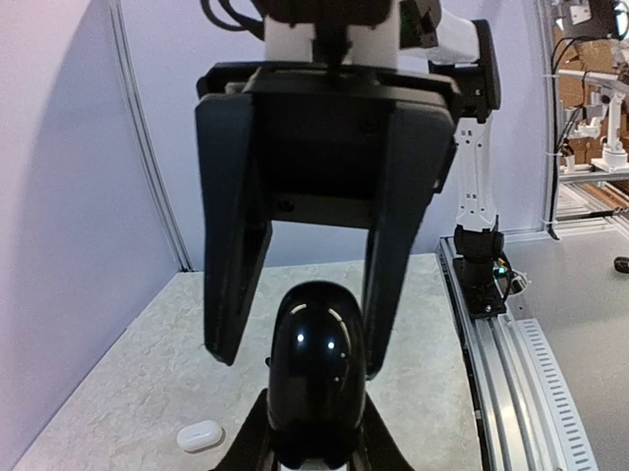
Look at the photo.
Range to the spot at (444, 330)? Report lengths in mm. 512 mm
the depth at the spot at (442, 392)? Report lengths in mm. 400 mm
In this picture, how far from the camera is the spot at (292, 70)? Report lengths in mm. 114 mm
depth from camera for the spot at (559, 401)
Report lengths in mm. 318 mm
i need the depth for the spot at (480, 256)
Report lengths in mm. 532 mm
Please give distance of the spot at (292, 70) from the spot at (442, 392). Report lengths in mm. 444 mm
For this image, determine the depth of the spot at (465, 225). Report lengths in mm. 513 mm
